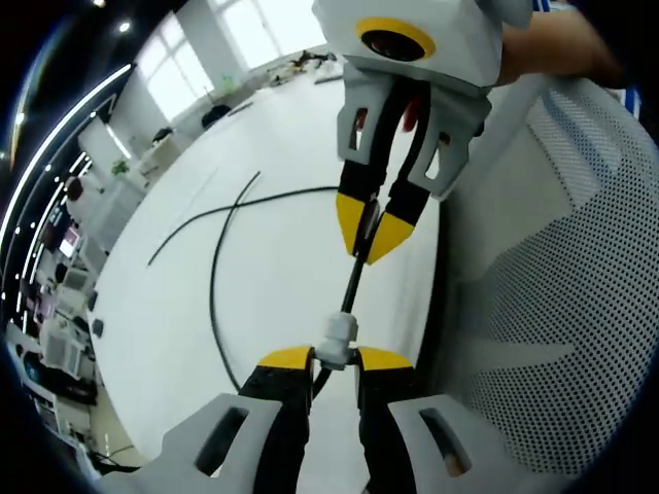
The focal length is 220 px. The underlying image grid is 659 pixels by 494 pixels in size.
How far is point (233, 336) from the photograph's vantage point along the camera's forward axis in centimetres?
24.3

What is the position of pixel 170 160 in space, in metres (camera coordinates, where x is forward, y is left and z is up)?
(2.578, 2.636, 1.442)

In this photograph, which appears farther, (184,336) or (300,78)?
(300,78)

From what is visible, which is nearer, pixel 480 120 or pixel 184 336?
pixel 480 120

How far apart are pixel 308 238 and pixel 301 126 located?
0.408 m

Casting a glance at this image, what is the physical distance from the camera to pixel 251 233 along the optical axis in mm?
337

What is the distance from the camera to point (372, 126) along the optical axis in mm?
109

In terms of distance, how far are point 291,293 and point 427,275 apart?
159 millimetres

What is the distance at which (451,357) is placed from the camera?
0.568ft

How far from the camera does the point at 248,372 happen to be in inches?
8.30

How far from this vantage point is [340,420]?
16.2 centimetres

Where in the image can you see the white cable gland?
[338, 336]

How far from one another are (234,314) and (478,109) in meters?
0.318

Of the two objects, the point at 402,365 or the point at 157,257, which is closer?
the point at 402,365

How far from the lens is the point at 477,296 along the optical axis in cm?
17.6

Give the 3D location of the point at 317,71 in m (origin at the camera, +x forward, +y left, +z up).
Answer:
(1.114, 0.108, 1.204)

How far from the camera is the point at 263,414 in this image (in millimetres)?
48

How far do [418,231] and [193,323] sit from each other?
1.141 feet
